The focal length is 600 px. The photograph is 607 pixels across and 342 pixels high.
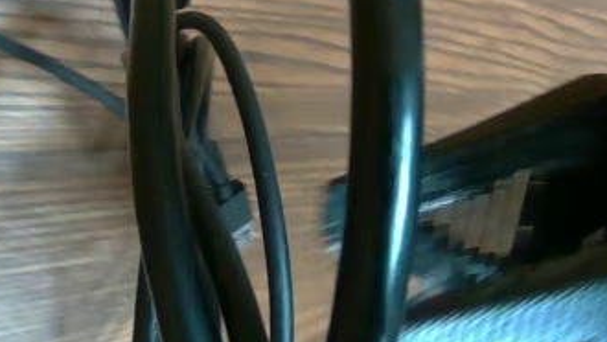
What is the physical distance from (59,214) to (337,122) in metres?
0.134

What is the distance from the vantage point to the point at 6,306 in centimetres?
19.5

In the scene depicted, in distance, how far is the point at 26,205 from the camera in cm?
19.3

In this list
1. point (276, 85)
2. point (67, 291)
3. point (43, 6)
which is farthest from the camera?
point (276, 85)

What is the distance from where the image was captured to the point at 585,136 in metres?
0.145

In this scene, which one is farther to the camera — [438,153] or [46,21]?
[46,21]

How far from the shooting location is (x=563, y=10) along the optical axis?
1.304 ft

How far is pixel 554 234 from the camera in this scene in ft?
0.489

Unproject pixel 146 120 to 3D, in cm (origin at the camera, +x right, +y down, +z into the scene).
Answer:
(-1.9, -0.6, 7.1)

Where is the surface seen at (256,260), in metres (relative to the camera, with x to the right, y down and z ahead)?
(-0.021, 0.040, 0.265)

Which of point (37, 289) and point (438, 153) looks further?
point (37, 289)

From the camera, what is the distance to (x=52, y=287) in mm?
205

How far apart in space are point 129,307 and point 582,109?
17.1 centimetres

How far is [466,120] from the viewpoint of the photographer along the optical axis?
1.156 ft

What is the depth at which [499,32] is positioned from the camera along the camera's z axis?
13.93 inches
